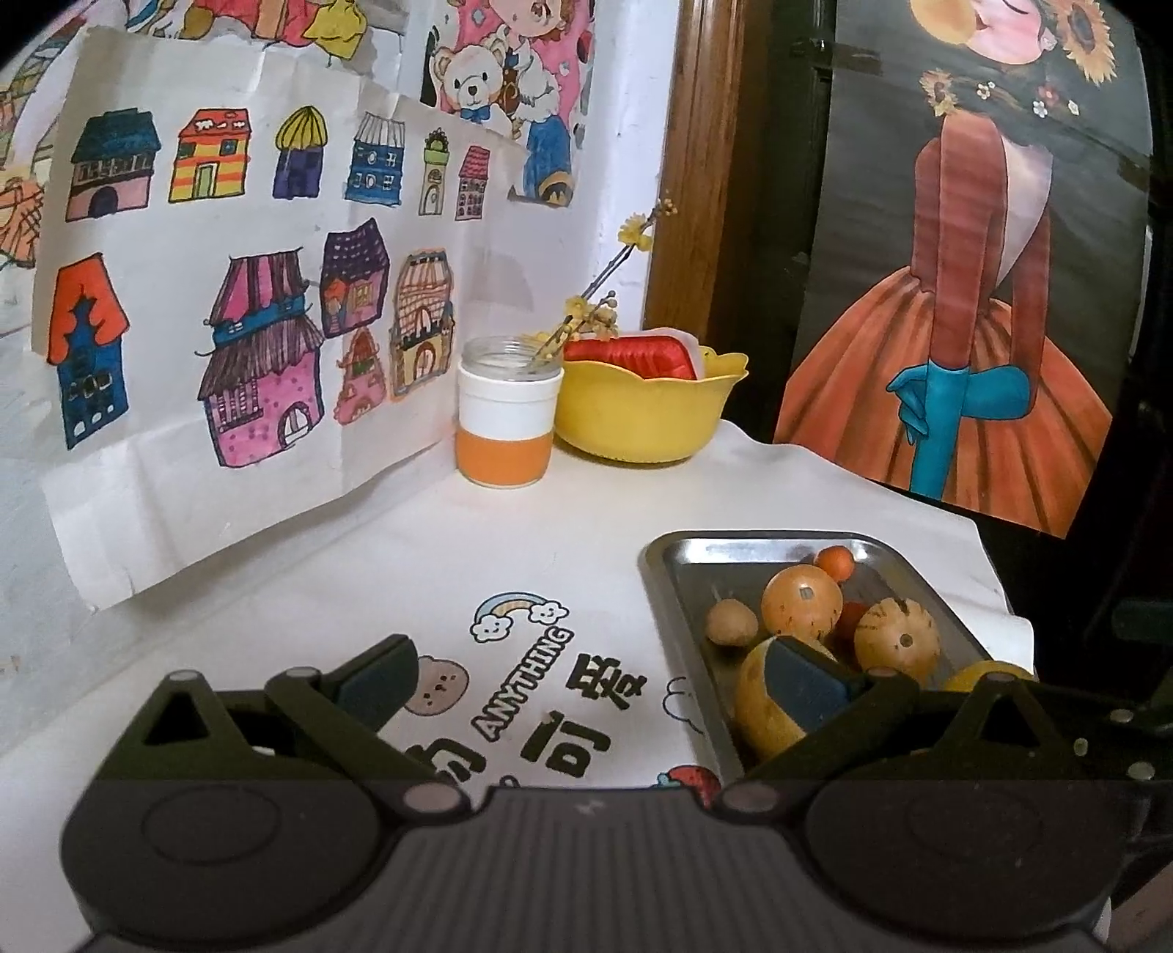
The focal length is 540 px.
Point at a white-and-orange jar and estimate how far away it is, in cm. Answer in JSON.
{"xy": [506, 395], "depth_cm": 39.5}
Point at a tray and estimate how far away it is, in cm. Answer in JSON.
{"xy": [690, 570], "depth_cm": 36.5}
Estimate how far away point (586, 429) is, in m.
0.481
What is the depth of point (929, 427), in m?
0.739
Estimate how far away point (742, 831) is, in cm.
5.2
